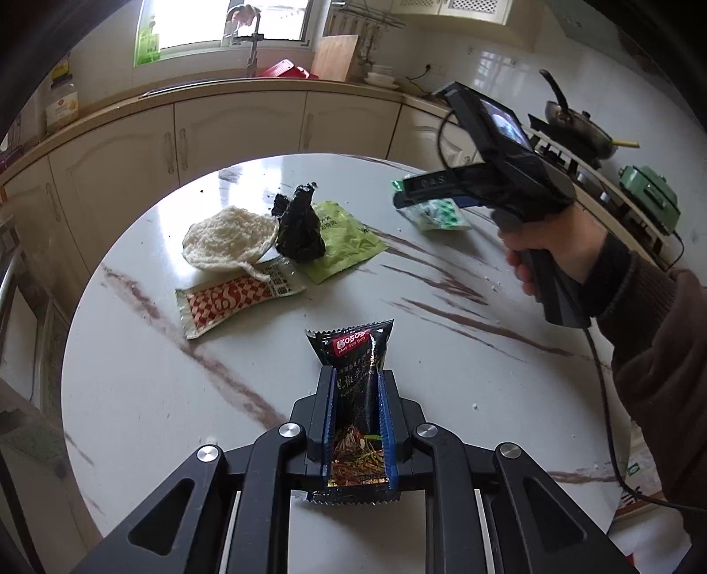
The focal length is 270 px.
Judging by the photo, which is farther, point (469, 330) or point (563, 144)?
point (563, 144)

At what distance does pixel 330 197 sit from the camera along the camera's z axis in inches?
11.68

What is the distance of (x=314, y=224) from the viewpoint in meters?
0.20

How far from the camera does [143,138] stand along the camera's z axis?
504mm

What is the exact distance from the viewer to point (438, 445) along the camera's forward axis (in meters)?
0.07

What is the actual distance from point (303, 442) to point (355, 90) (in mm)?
1043

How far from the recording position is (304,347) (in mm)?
166

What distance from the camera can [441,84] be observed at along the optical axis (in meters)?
1.16

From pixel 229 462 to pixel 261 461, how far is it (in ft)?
0.04

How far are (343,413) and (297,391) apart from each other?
0.04 meters

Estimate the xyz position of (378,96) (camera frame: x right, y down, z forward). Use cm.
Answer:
(9.4, -78.2, 81.3)

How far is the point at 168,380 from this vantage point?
13.1 cm

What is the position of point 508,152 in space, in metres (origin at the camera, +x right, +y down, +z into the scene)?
(0.106, -0.107, 0.149)

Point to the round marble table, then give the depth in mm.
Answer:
(132, 397), 118 mm

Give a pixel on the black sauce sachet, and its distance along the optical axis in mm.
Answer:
[358, 397], 115 mm

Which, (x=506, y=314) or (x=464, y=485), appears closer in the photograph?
(x=464, y=485)

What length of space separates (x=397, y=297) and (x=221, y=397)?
140 millimetres

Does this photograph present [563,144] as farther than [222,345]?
Yes

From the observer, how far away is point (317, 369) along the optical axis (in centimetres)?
15.8
